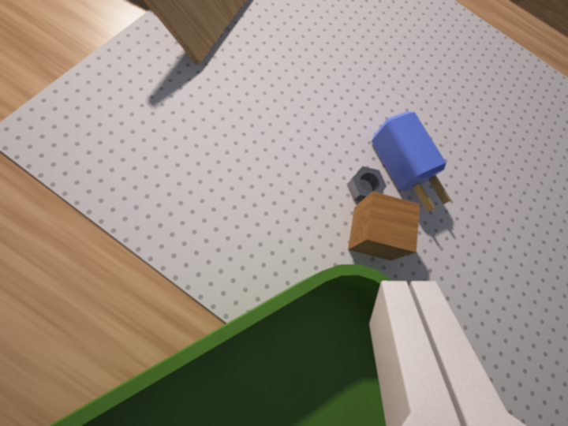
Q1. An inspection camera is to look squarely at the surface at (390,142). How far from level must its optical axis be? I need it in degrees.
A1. 1

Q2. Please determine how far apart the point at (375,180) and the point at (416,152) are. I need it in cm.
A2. 2.8

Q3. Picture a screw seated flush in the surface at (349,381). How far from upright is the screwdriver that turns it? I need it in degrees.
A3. 0

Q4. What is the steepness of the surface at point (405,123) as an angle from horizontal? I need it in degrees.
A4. 0

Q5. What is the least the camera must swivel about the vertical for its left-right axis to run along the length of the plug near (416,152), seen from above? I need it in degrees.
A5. 64

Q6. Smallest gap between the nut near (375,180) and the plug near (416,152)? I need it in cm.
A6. 1.0

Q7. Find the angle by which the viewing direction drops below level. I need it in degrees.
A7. 70

